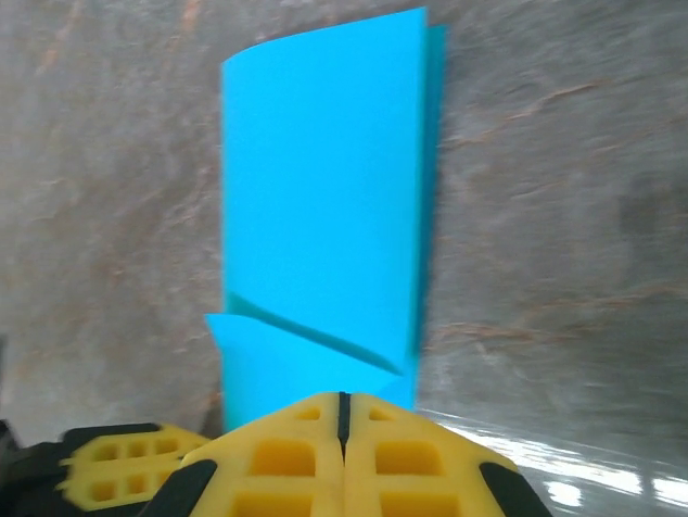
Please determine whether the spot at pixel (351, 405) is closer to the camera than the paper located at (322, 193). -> Yes.
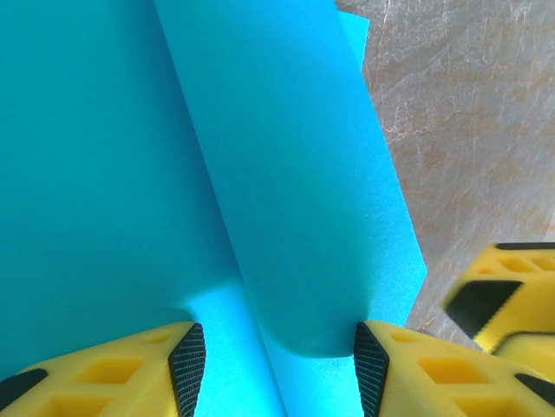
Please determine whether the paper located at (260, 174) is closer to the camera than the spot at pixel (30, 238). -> No.
